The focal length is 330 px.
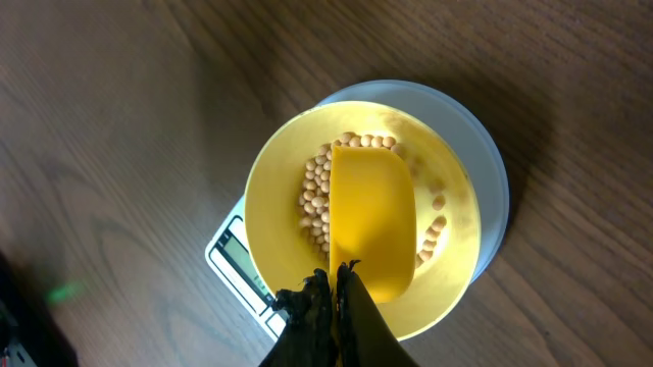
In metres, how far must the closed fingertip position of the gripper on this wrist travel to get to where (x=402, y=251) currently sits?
0.040

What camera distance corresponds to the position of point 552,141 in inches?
7.85

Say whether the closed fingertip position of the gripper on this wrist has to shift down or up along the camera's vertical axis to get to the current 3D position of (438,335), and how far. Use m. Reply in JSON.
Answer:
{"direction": "down", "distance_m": 0.075}

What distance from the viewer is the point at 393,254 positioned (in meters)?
0.119

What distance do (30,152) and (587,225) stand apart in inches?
20.99

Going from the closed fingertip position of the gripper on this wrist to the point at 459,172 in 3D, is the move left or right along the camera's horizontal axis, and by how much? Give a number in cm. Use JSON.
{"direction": "right", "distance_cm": 5.8}

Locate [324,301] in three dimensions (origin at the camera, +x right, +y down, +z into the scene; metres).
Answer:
(0.000, 0.029, 0.081)

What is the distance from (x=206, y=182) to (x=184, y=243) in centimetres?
6.4

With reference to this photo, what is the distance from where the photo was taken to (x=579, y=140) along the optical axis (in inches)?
7.67

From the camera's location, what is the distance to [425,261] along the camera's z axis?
18.8cm

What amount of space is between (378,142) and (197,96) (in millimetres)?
180

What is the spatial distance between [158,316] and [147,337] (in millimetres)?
32

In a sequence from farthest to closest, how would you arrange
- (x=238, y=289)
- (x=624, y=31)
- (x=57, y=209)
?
(x=57, y=209) > (x=238, y=289) > (x=624, y=31)

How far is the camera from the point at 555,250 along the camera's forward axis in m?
0.204

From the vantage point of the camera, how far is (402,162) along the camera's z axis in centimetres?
13.2

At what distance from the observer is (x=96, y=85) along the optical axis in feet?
1.084

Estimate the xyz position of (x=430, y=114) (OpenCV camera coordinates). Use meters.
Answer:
(0.060, -0.038, 0.185)

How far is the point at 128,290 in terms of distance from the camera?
0.342 m

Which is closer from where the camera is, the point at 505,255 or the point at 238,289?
the point at 505,255

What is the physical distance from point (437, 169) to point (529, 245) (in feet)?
0.312

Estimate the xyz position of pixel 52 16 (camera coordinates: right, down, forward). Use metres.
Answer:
(-0.284, -0.173, 0.344)

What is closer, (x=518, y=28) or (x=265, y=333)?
(x=518, y=28)

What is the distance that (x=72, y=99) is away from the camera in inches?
13.56

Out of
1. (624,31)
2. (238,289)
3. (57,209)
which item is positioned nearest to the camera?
(624,31)

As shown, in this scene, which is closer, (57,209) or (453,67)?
(453,67)

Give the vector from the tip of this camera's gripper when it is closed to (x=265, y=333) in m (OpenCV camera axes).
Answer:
(-0.050, 0.097, 0.192)

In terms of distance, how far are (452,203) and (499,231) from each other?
0.040 m
